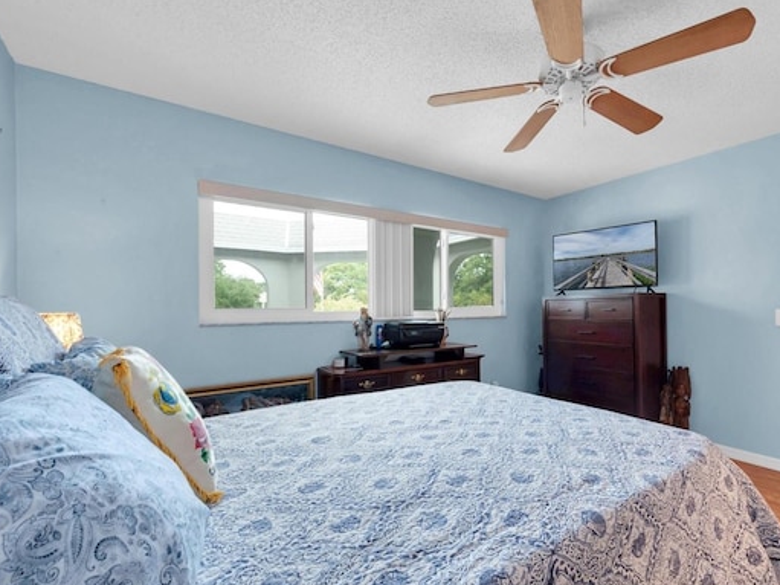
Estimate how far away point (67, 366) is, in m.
1.03
